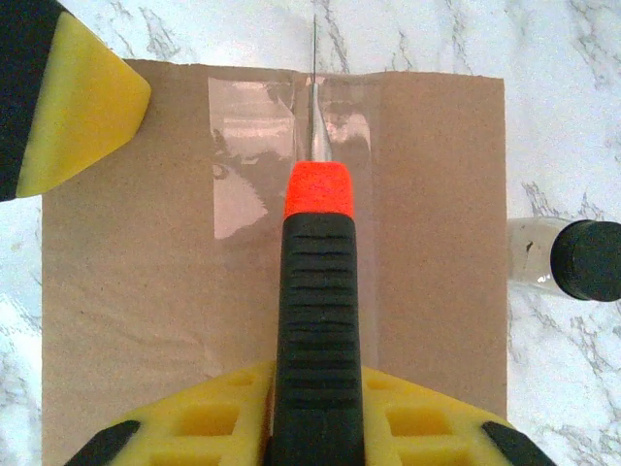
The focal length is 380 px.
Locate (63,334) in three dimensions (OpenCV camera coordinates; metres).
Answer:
(-0.063, 0.025, 0.097)

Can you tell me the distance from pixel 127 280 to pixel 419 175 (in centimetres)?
8.2

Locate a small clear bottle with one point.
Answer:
(558, 260)

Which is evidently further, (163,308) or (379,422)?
(163,308)

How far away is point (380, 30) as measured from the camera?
0.934 ft

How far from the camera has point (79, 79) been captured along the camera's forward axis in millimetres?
69

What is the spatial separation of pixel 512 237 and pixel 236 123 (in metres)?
0.199

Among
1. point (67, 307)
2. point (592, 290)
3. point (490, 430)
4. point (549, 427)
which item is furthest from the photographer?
point (549, 427)

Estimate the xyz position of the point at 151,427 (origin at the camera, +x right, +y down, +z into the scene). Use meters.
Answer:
(-0.026, 0.031, 0.062)

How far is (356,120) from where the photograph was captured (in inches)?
3.95

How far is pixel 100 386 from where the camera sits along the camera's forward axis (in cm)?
9.8

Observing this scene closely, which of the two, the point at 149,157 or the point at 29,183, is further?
the point at 149,157

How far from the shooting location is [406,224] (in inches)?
4.09

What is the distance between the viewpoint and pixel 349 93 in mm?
100

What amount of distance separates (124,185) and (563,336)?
0.343 meters

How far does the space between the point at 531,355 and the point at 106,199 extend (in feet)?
1.071

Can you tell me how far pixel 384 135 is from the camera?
0.101 meters

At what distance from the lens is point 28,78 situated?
0.063m
